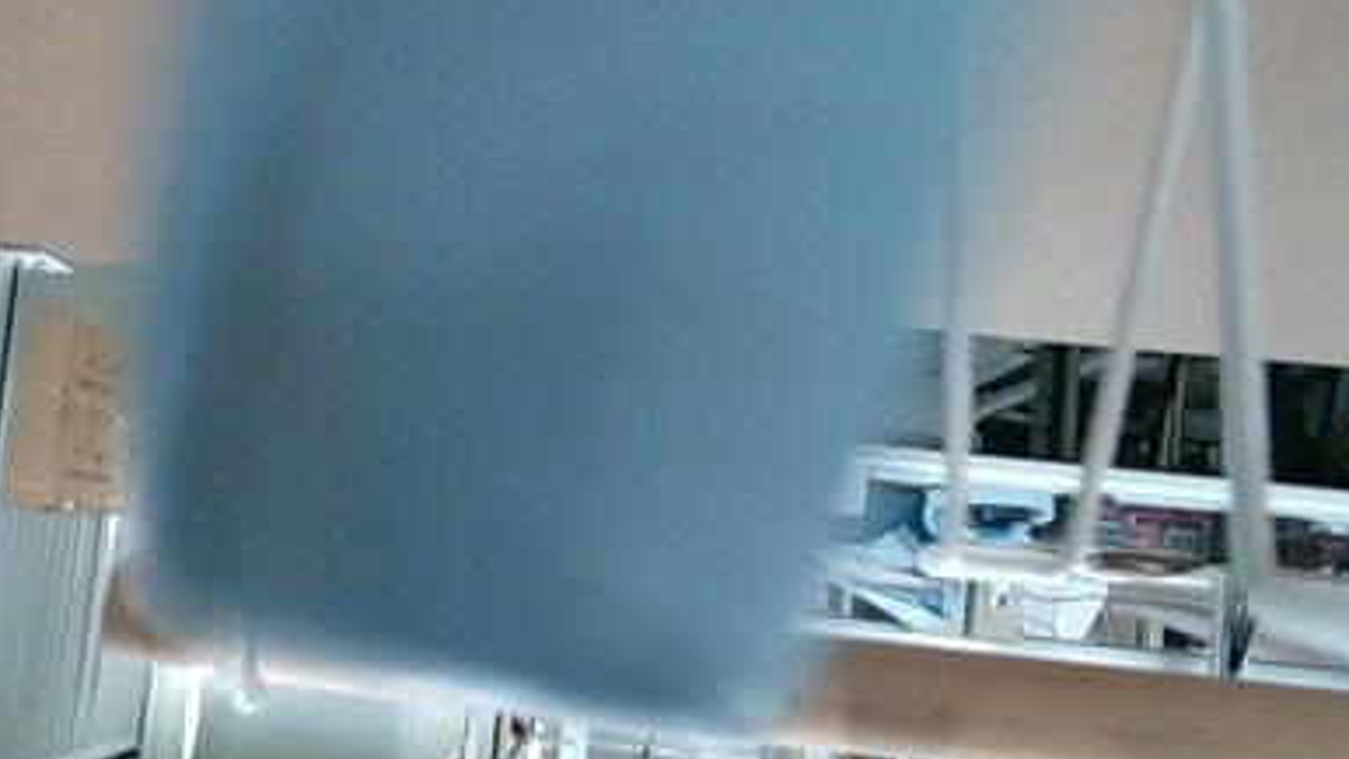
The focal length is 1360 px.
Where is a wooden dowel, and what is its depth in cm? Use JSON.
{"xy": [1196, 732], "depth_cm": 15.3}
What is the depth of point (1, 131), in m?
0.595
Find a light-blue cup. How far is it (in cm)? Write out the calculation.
Position in the image: (585, 131)
Endpoints: (191, 40), (953, 166)
Span in the image = √((953 − 191)² + (166 − 40)²) = 772 px
Physical span ≈ 7.5 cm
Distance from the camera = focal length × physical span ÷ span in the image = 1360 × 7.5 ÷ 772 = 13.2 cm
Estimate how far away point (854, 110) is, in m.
0.134
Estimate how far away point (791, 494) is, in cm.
13.5
